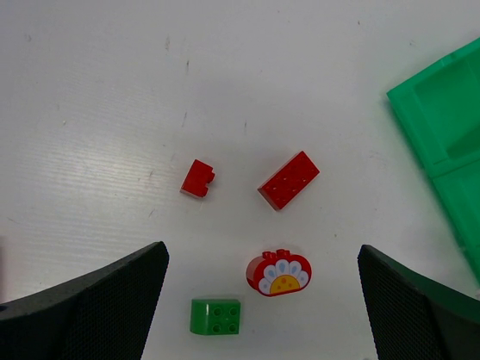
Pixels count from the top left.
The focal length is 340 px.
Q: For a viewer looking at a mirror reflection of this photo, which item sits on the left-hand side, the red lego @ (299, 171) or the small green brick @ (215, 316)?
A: The red lego
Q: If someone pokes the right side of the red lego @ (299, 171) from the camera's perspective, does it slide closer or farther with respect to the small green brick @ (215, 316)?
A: Closer
